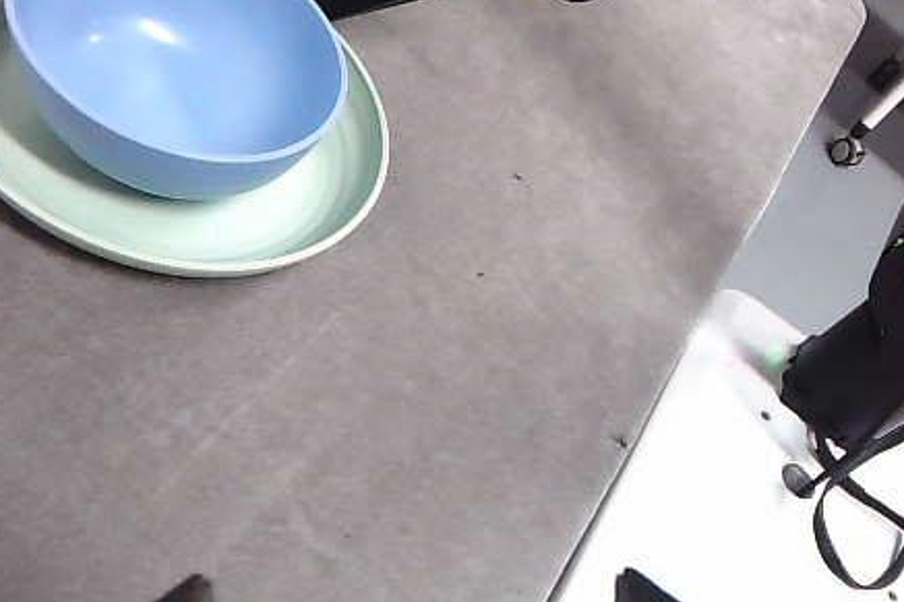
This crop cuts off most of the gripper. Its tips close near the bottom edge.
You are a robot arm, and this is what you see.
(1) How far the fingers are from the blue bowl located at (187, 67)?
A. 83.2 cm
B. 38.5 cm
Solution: B. 38.5 cm
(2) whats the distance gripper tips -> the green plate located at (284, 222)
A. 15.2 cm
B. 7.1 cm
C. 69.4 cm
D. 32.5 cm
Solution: D. 32.5 cm
